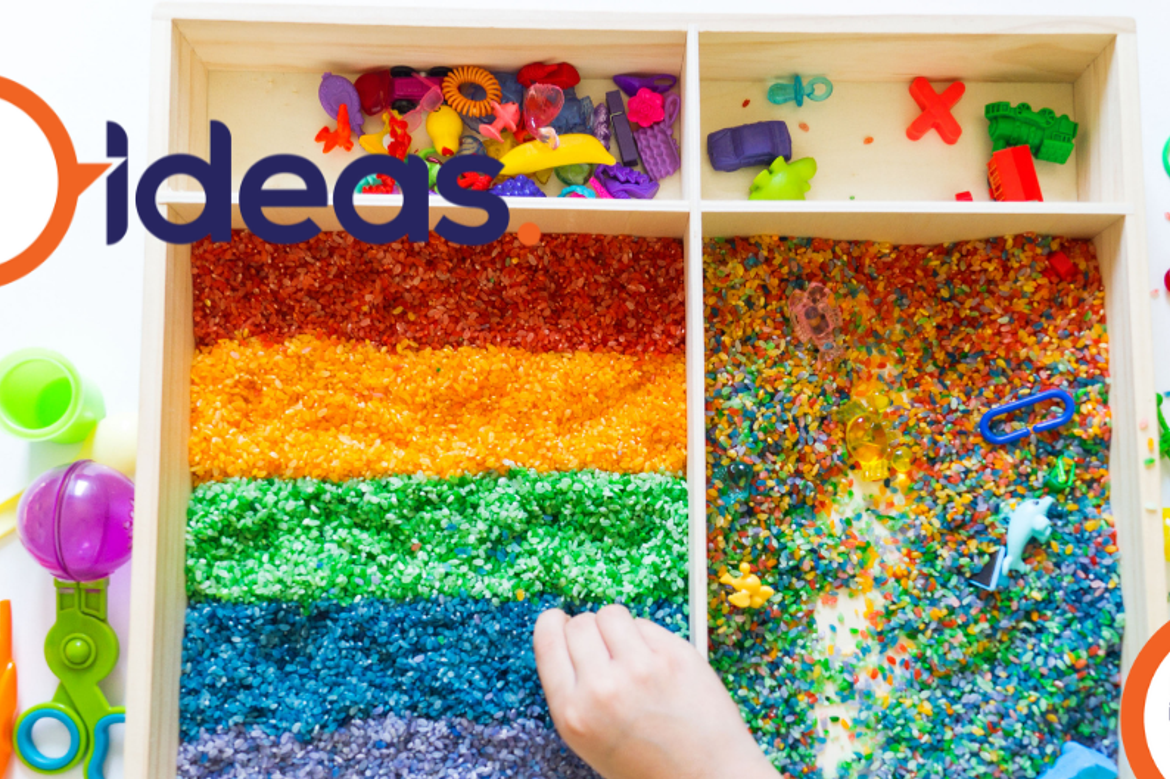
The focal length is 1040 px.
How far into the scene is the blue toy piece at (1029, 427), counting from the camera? 0.438 meters
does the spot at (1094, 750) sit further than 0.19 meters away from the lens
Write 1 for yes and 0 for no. 1
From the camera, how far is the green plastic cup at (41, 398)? 0.452 meters
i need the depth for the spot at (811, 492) 0.440 meters
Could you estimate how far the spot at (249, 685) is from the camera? 0.421 meters
